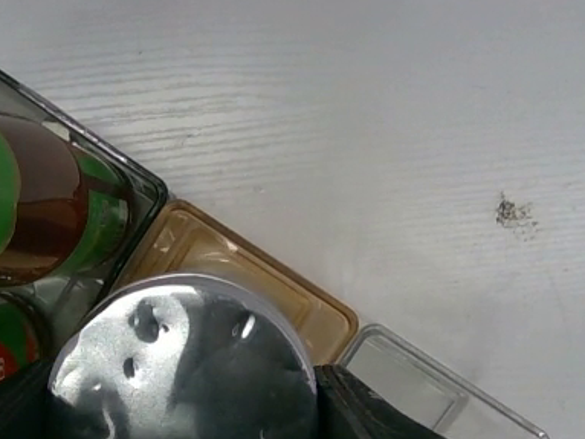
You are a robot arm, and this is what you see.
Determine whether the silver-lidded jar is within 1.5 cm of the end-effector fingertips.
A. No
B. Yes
A
